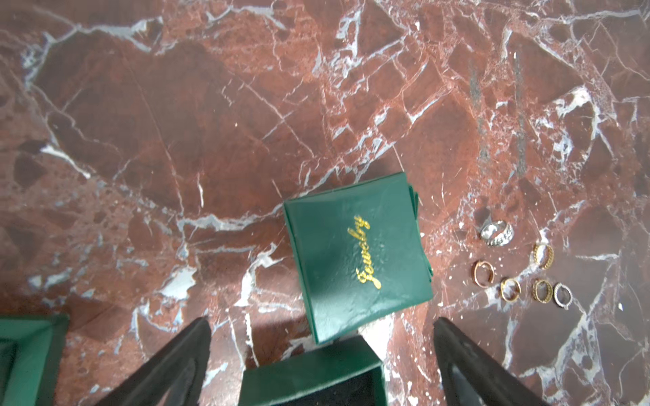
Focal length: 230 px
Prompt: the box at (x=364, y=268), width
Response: 3.3 inches

